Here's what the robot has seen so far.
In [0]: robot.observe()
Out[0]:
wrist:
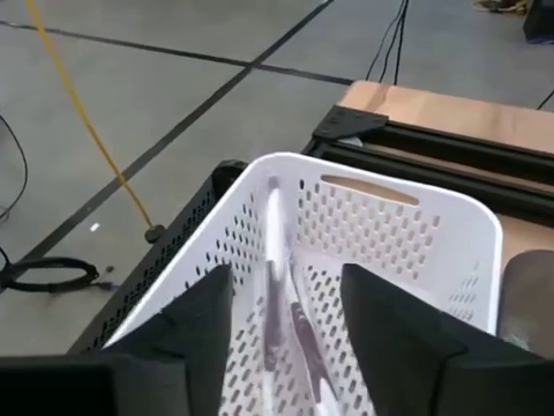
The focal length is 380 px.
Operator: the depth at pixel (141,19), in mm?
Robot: 3152 millimetres, roughly.
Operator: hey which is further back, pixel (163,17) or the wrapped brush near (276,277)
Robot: Pixel (163,17), I'd say.
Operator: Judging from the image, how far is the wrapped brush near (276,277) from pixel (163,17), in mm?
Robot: roughly 3484 millimetres
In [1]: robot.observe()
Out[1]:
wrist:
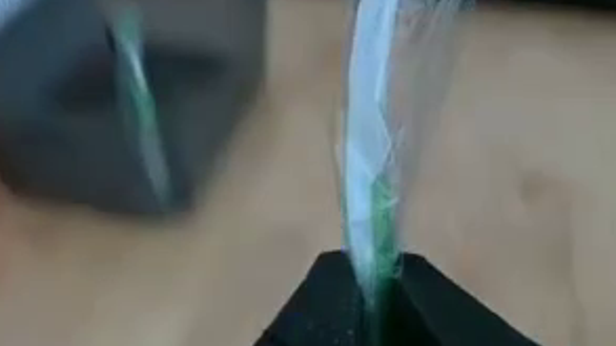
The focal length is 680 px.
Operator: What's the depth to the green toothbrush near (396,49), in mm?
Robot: About 100 millimetres.
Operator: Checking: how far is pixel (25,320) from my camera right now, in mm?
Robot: Maybe 341 millimetres.
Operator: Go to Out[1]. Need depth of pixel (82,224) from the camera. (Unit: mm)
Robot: The depth is 388 millimetres.
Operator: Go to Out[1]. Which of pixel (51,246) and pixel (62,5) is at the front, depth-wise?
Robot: Pixel (51,246) is in front.
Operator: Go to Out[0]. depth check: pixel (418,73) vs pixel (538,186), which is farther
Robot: Pixel (418,73), I'd say.
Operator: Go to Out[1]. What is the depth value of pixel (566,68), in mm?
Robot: Pixel (566,68) sits about 490 millimetres away.
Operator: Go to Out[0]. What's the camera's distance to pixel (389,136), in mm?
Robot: Approximately 377 millimetres.
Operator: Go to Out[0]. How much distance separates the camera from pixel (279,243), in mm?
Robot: I'd estimate 254 millimetres.
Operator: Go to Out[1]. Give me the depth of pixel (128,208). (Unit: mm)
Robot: Close to 379 millimetres.
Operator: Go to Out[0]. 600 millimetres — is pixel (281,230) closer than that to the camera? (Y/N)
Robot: Y
